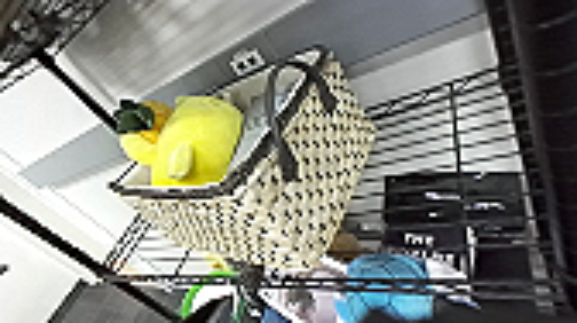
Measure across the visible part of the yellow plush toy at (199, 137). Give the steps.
True size ≈ 19.8 cm
Edge pixels: (153, 179), (236, 106)
Size in the image = √((236 - 153)² + (179 - 106)²) = 111 px
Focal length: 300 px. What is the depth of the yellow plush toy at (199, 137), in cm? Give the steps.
Distance = focal length · true size / size in the image = 300 · 19.8 / 111 = 53.5 cm
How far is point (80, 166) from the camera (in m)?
1.244
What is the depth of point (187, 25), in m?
0.625
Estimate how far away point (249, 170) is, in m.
0.336
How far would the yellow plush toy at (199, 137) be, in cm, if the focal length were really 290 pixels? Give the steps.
Distance = focal length · true size / size in the image = 290 · 19.8 / 111 = 51.7 cm
